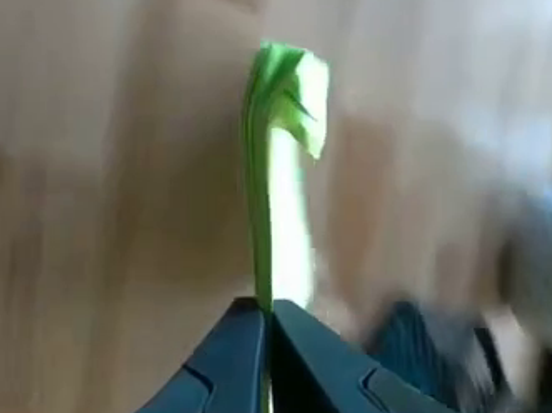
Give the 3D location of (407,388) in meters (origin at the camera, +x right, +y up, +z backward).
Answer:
(0.017, -0.024, -0.071)

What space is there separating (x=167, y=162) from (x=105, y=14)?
0.038 metres

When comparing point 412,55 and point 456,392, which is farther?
point 456,392

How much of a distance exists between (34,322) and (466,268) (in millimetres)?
223

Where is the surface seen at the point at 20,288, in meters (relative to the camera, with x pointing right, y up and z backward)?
(-0.056, -0.018, -0.112)

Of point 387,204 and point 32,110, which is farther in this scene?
point 387,204

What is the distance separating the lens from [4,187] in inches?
4.24

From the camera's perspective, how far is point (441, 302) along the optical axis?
0.267 meters

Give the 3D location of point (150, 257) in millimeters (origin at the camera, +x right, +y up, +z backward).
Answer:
(-33, -13, -138)

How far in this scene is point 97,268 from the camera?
12.6cm

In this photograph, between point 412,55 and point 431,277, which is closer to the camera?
point 412,55

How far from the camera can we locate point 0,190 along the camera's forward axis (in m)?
0.107

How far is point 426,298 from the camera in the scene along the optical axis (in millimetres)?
255

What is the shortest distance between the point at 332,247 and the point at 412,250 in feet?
0.189

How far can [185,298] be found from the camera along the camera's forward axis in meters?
0.148

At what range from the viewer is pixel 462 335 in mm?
285

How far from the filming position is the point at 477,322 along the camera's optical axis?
0.302 metres

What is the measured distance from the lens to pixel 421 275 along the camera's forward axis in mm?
247

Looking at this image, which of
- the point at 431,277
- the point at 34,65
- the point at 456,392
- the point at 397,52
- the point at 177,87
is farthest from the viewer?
the point at 456,392

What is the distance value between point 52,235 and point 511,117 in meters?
0.252

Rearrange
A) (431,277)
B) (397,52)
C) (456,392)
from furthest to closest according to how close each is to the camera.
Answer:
(456,392)
(431,277)
(397,52)

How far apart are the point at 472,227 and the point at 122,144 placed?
204 mm

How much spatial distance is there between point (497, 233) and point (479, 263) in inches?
0.91
